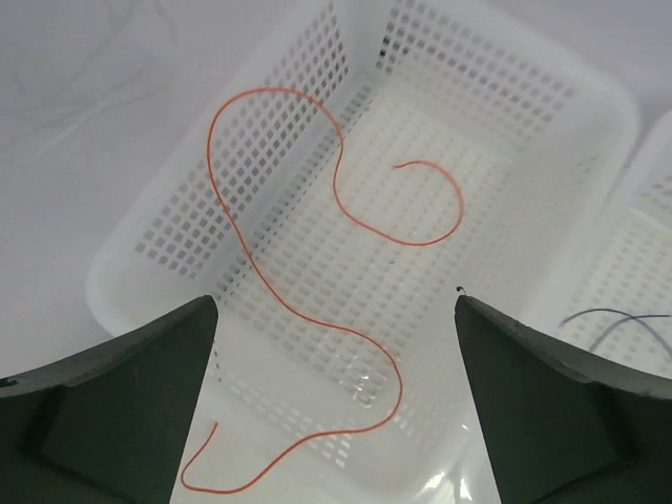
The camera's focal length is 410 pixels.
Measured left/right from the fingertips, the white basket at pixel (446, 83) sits 0.100m to the right.
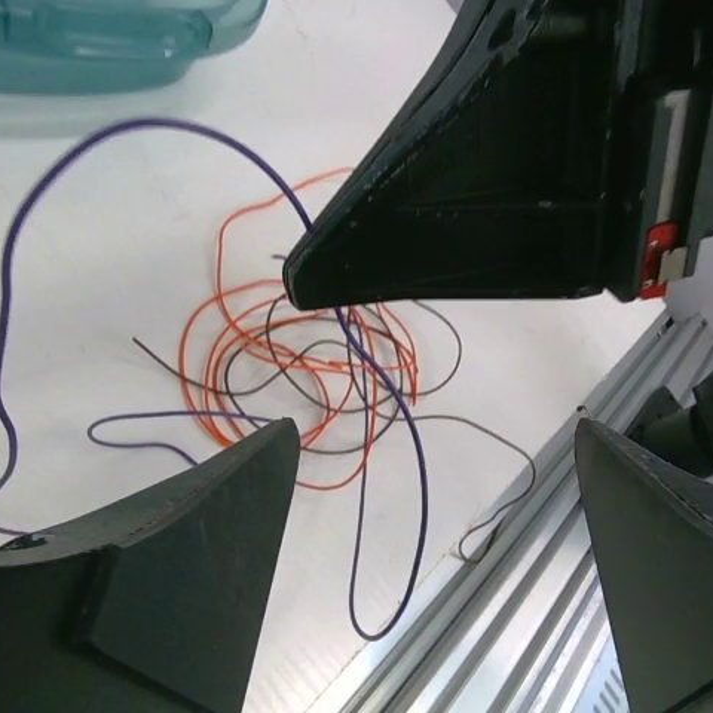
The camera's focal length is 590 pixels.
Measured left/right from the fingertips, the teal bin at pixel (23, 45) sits 0.191m to the left.
